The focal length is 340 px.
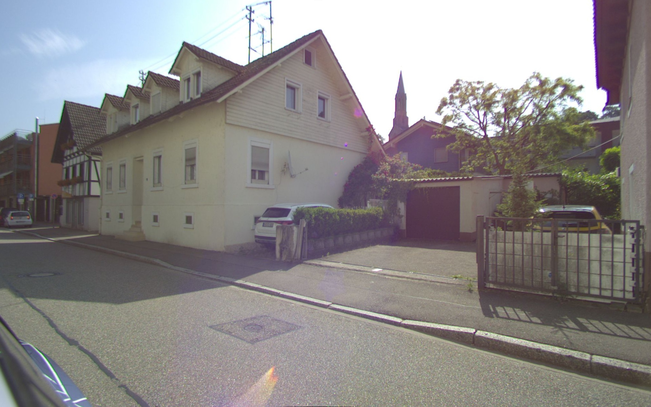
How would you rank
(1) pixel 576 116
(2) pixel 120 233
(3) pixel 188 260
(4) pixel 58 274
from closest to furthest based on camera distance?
(4) pixel 58 274
(3) pixel 188 260
(2) pixel 120 233
(1) pixel 576 116

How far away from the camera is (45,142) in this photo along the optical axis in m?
37.3

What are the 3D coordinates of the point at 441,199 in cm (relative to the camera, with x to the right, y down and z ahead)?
(495, -12, 1381)

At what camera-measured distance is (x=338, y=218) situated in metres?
11.2

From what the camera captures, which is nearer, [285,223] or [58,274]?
[58,274]

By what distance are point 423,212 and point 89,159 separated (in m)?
22.2

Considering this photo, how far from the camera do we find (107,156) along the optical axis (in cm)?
1970

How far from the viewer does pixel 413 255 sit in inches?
396

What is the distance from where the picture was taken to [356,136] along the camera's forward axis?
17431mm

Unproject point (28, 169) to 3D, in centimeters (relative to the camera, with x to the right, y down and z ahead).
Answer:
(-3526, -382, 4083)

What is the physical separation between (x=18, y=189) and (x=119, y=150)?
122 ft

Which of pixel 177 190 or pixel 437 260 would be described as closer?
pixel 437 260

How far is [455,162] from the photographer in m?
28.0

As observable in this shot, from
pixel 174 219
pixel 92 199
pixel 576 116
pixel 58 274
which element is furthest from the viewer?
pixel 92 199

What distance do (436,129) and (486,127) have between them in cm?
713

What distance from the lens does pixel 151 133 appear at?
15697 millimetres

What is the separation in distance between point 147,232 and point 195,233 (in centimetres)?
446

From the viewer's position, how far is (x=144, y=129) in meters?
16.2

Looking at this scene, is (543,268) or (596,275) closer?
(596,275)

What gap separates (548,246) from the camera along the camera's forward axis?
557 cm

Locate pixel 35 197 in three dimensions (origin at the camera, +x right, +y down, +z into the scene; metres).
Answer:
(-34.45, -0.61, 40.88)

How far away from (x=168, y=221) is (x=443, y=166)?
2239cm

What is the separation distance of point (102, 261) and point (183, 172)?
4307 millimetres
